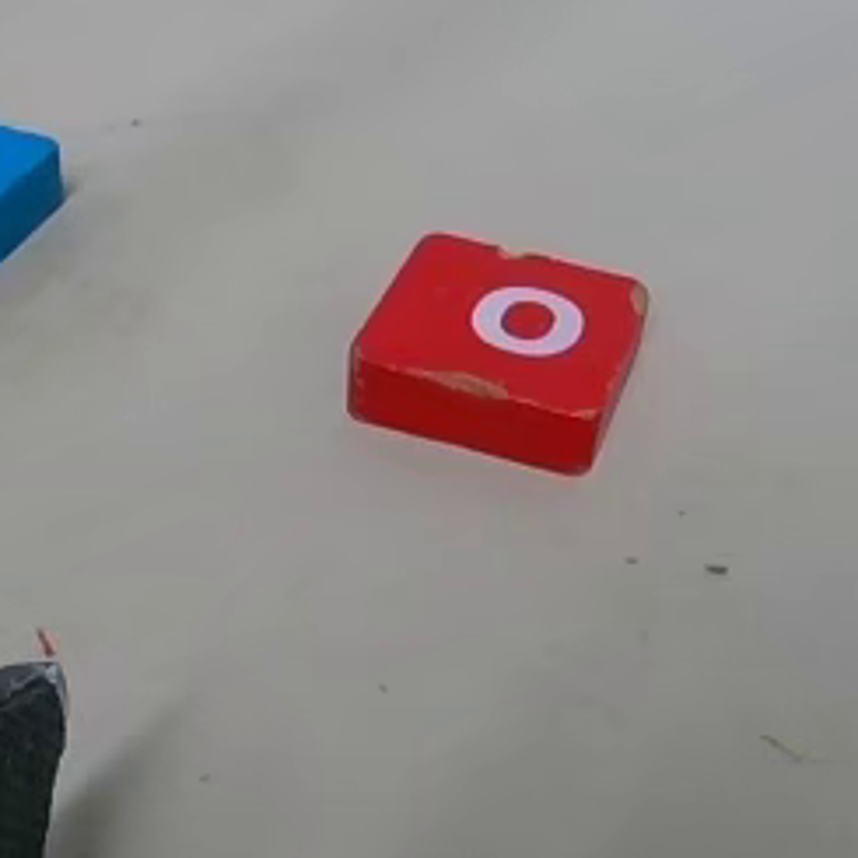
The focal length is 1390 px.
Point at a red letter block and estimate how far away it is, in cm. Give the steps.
Location: (488, 348)
Endpoints: (372, 316), (622, 383)
Span in the image = sqrt((622 - 372)^2 + (383 - 316)^2) = 259 px
True span ≈ 3.0 cm
Depth = focal length * true span / span in the image = 1390 * 3.0 / 259 = 16.1 cm
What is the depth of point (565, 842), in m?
0.119
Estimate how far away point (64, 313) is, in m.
0.173
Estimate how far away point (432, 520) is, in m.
0.149
